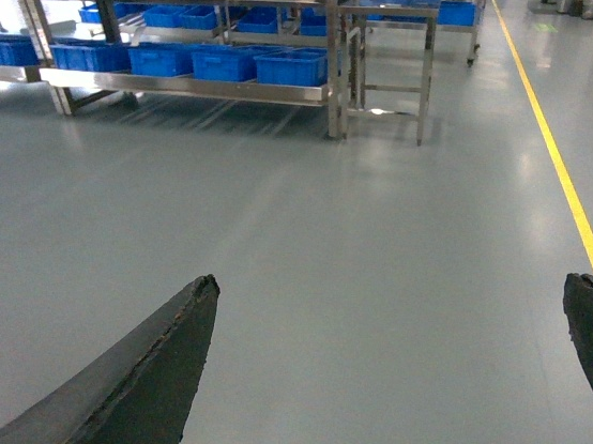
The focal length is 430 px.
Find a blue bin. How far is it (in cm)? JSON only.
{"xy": [286, 69], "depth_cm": 238.4}
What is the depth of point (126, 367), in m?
0.069
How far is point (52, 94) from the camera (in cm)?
286.5
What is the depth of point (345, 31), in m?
2.372
